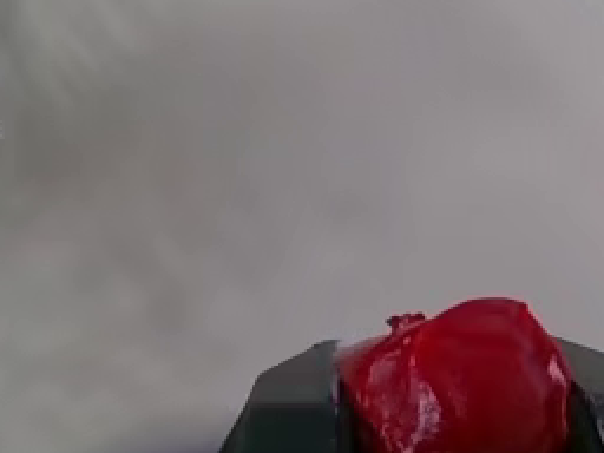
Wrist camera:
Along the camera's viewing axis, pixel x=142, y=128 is 9.3 in out.
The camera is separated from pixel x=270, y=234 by 8.9 in.
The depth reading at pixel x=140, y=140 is 9.2 in.
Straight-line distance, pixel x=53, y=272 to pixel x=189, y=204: 1.4 in.
